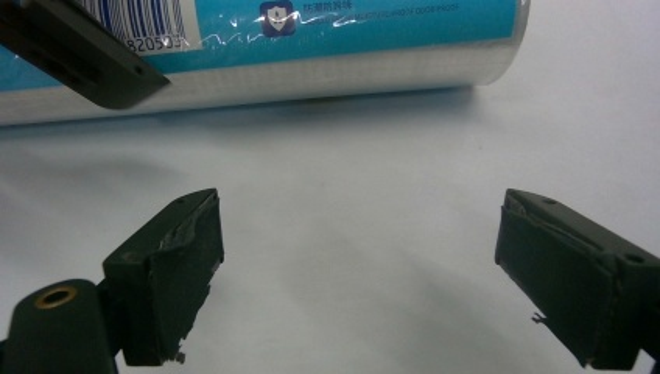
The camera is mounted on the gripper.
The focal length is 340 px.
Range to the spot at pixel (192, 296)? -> 7.6 centimeters.
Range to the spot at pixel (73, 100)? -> 13.3 centimeters.
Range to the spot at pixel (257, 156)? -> 15.1 centimeters.
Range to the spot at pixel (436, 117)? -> 16.4 centimeters.
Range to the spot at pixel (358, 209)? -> 13.8 centimeters.
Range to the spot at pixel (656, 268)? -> 5.9 centimeters.
